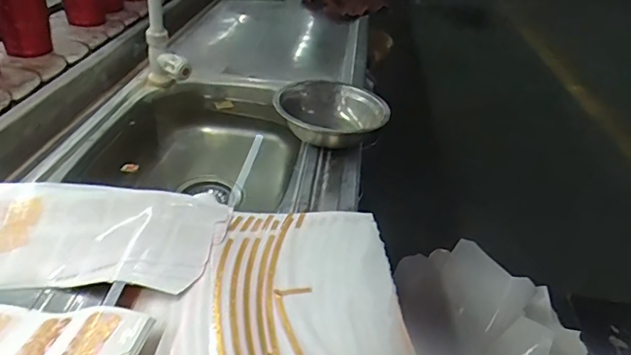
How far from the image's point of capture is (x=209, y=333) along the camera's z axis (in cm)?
40.6

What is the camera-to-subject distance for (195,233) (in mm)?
500

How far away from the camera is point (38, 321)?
0.412 m

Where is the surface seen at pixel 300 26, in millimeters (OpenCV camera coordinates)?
(-45, -471, 1515)

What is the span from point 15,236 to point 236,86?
1.697 feet

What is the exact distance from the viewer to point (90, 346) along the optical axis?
37.2 centimetres

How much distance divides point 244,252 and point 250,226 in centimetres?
4.0

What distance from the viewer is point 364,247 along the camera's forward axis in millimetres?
503

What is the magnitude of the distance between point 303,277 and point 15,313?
9.96 inches

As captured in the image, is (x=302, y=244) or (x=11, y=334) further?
(x=302, y=244)

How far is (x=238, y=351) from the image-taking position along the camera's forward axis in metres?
0.393

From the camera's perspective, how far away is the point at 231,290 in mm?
447

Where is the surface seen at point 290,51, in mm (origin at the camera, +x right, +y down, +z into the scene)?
(-78, -389, 1500)

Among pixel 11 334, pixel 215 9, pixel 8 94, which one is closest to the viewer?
pixel 11 334

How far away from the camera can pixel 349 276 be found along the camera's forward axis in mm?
473

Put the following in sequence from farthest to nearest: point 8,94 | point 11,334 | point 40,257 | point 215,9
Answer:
point 215,9 → point 8,94 → point 40,257 → point 11,334

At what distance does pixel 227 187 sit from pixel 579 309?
1.119 m

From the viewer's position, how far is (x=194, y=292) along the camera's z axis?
1.453 ft

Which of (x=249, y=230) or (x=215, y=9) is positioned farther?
(x=215, y=9)

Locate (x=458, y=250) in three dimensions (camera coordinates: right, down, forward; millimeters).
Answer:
(295, 150, 999)

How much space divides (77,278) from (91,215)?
8.1 cm

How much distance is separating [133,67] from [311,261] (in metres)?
0.716
